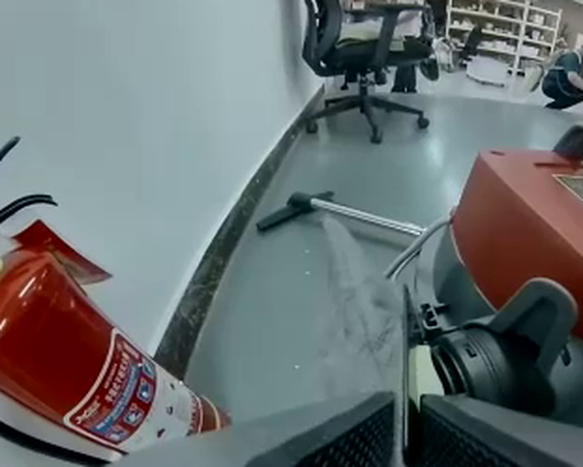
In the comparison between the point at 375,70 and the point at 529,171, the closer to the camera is the point at 529,171.
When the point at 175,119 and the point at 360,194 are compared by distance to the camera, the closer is the point at 175,119.
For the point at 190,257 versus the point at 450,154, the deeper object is the point at 450,154.
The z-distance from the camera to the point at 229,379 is 53.1 cm.
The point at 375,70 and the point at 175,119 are 117.6 cm apart.
